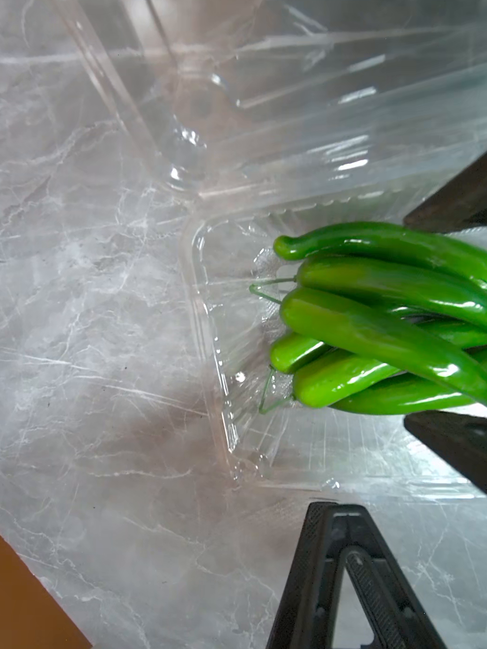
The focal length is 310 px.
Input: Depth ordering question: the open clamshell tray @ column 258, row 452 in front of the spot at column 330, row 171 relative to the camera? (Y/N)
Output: N
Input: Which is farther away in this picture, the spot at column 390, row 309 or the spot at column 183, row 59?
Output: spot at column 183, row 59
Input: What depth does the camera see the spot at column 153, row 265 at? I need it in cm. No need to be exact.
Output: 20
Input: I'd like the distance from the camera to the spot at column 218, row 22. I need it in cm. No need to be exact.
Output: 17
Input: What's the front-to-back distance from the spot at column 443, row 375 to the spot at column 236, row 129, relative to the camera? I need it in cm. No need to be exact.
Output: 4
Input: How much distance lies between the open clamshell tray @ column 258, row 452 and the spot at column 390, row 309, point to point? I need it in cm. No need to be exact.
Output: 12
